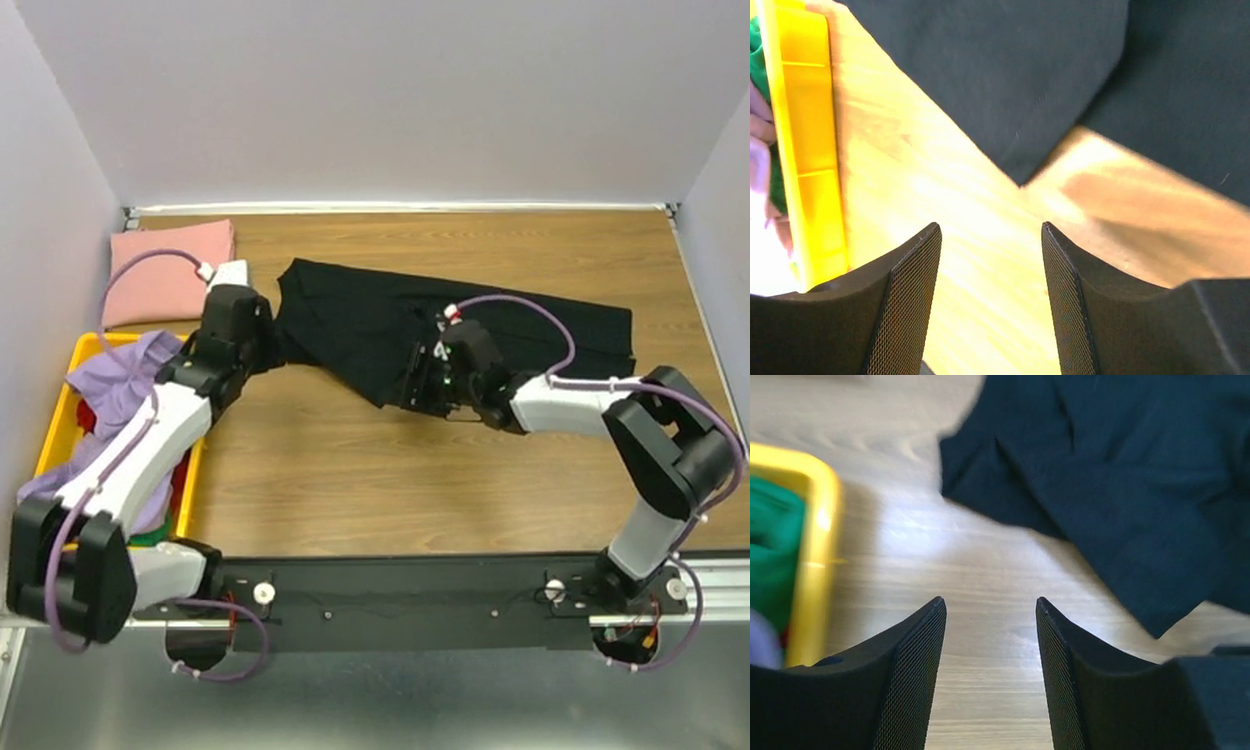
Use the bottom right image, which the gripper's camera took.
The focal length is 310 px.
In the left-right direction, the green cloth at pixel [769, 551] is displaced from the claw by 12.3 centimetres to the left.
